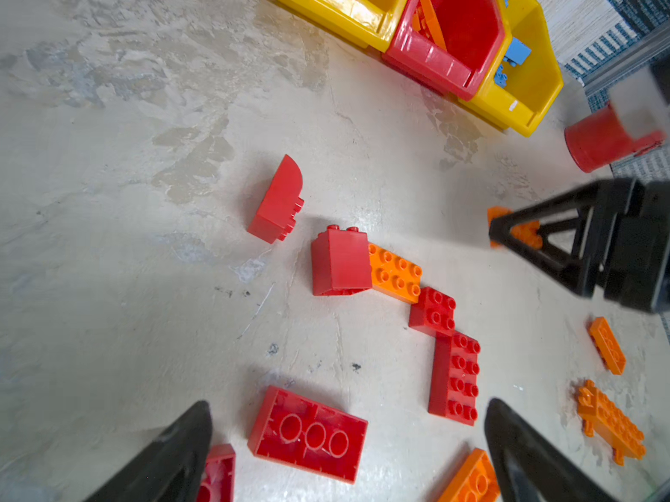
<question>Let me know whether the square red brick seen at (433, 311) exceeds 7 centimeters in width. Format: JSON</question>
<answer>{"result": false}</answer>
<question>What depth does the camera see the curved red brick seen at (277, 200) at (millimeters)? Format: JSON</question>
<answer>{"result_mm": 182}</answer>
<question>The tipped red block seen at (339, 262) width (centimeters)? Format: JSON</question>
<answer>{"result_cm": 4.1}</answer>
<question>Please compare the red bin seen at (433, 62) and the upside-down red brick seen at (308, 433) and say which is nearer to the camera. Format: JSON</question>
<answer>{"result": "upside-down red brick"}</answer>
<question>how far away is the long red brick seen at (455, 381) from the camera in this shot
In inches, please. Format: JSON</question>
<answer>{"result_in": 8.9}</answer>
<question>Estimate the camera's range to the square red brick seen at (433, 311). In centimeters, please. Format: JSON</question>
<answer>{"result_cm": 23.3}</answer>
